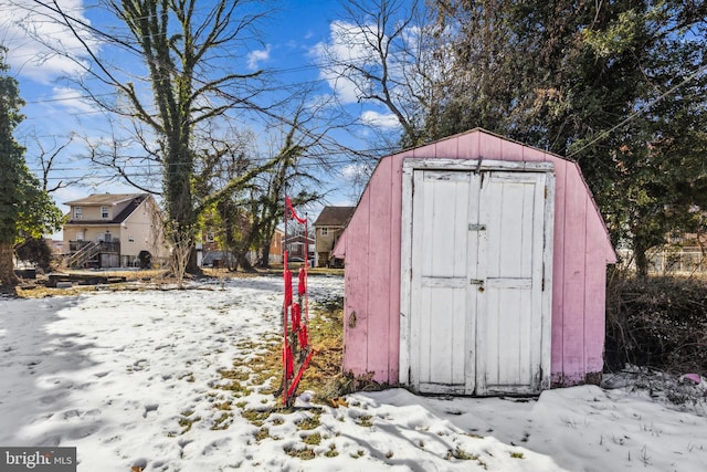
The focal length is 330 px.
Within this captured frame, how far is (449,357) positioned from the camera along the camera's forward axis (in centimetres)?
371

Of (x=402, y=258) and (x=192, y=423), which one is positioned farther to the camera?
(x=402, y=258)

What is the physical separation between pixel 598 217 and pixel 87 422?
562 centimetres

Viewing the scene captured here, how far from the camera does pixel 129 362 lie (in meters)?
4.48

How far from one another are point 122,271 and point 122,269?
14.4ft

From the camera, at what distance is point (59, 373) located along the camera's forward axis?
3998 millimetres

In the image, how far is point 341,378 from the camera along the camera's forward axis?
3.83m

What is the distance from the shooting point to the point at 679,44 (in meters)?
5.77

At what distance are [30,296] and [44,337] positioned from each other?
561cm

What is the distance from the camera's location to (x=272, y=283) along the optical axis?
15391 mm

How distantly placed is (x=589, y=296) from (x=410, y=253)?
2167 millimetres

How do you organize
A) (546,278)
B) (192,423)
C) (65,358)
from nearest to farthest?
(192,423), (546,278), (65,358)

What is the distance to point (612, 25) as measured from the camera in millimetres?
5305

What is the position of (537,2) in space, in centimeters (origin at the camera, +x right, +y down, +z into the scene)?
(364, -461, 657)

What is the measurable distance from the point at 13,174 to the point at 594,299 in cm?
1553

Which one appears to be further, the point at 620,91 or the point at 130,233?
the point at 130,233

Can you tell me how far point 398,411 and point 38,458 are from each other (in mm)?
2921

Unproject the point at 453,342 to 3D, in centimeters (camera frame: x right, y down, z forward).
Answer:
(112, 119, 371)

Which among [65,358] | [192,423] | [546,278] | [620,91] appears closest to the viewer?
[192,423]

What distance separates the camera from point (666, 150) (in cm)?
578

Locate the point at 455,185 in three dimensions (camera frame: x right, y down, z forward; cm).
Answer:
(117, -58, 379)

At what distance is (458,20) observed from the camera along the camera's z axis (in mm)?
8102

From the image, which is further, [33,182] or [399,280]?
[33,182]
